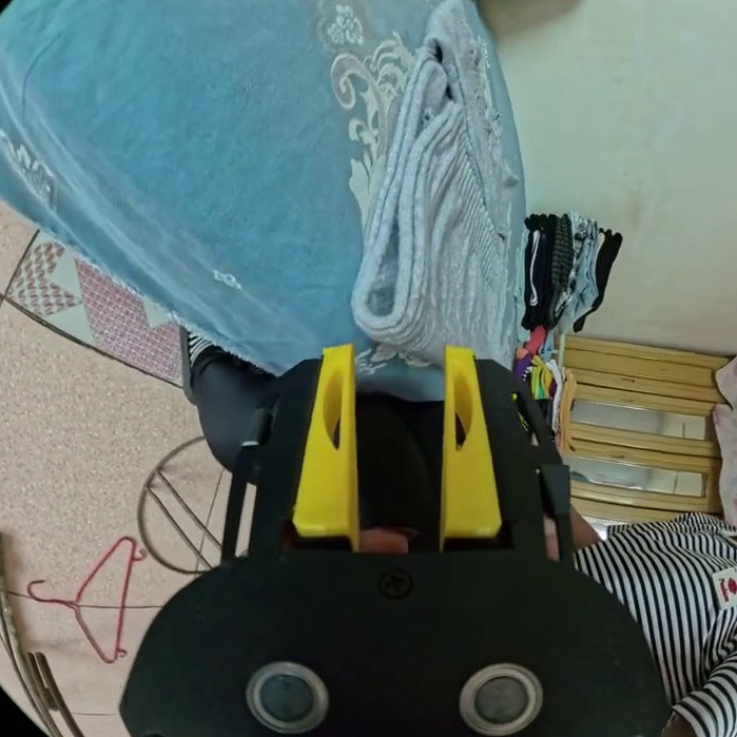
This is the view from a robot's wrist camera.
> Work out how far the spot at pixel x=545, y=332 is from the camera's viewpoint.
about 159.9 cm
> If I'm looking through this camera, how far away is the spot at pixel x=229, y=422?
about 41.6 cm
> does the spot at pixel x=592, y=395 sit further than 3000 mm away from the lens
no
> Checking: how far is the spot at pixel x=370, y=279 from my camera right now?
about 25.6 cm
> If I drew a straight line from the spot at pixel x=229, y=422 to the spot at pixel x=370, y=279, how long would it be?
about 31.0 cm
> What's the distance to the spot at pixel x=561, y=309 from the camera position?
about 115.7 cm
